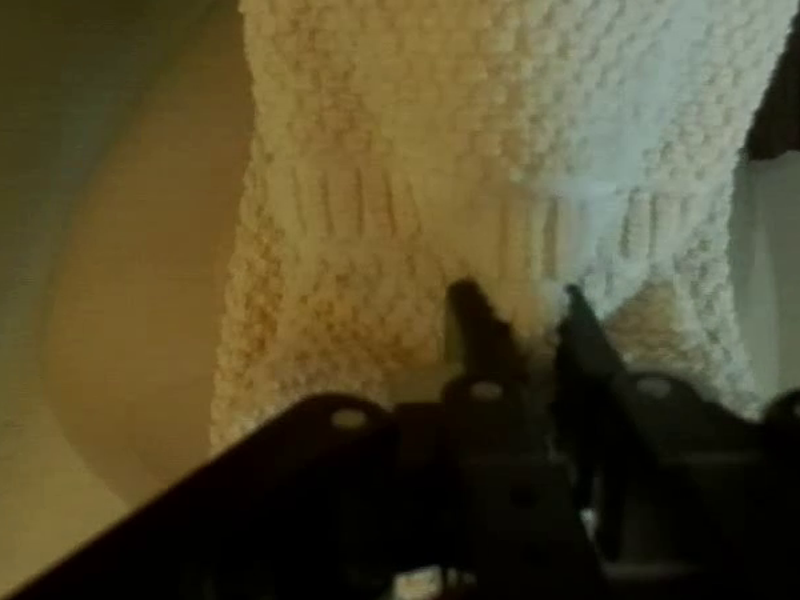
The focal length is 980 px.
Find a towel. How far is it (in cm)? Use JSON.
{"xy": [486, 34], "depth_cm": 14.5}
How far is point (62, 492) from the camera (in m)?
0.521
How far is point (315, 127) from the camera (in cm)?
16.0
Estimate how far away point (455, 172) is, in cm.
15.4
